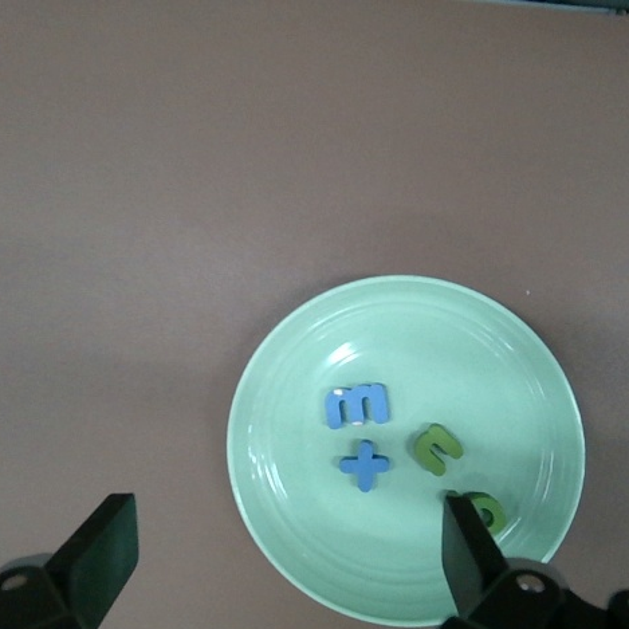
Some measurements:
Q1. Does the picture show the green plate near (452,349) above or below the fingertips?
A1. above

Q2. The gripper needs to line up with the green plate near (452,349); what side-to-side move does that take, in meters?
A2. right by 0.087 m

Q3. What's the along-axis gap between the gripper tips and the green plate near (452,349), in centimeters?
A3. 14.6 cm

